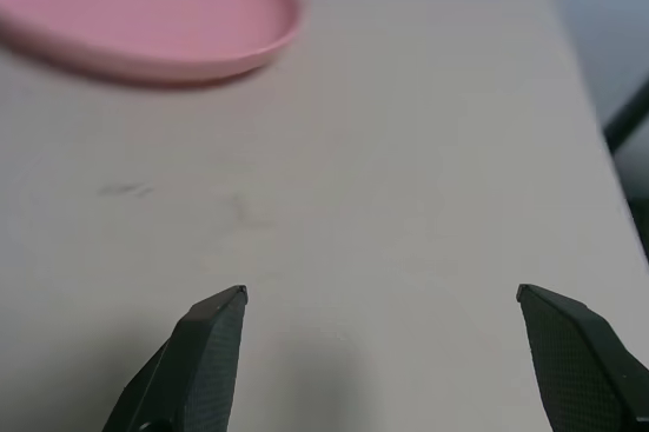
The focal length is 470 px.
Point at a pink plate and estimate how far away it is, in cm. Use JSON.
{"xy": [139, 33], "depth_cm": 25.8}
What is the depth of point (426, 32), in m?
0.386
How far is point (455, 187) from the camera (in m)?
0.275
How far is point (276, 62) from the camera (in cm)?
28.8
